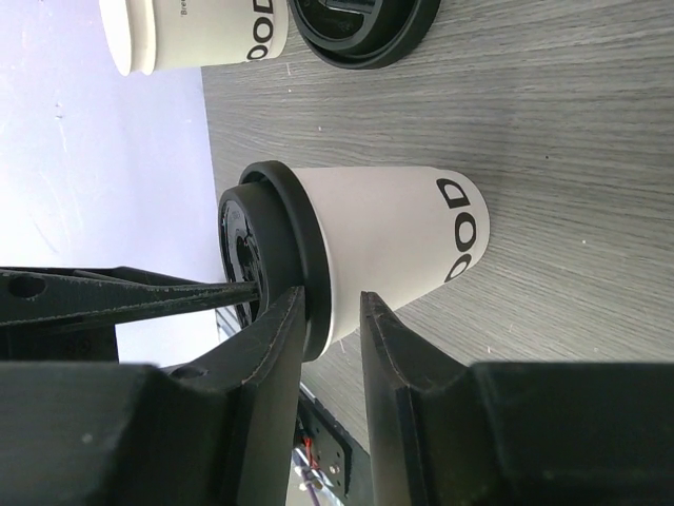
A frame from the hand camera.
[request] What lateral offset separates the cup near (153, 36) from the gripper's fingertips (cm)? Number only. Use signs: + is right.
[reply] -12.6
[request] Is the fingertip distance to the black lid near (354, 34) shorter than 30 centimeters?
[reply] yep
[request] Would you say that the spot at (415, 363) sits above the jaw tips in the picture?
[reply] nope
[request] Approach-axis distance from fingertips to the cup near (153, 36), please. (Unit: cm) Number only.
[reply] 21.2
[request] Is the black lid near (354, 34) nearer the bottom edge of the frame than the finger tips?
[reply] nope
